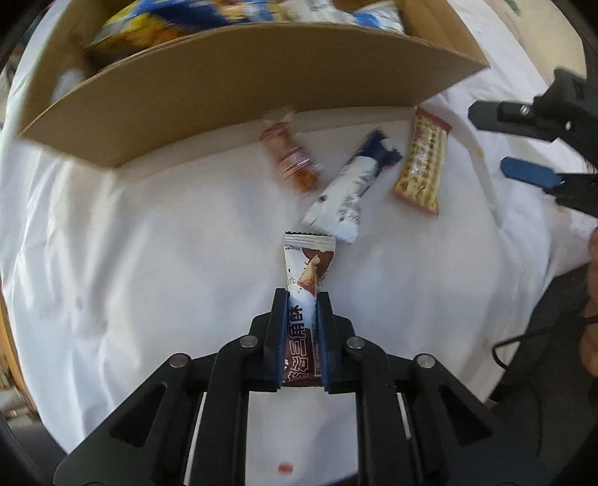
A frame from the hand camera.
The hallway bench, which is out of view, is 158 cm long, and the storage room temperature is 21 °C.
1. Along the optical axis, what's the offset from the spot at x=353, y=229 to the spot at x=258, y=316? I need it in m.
Around -0.026 m
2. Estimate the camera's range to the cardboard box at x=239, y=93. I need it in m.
Around 0.102 m
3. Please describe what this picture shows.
A black gripper holds a brown and white wrapped snack, with other wrapped items and an open cardboard box nearby.
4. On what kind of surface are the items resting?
The items are resting on a surface with a white covering.
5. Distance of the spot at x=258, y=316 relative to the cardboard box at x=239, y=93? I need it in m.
Around 0.112 m
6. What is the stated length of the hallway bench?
The stated length of the hallway bench is 158 cm.
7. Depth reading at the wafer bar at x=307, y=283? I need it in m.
Around 0.111 m
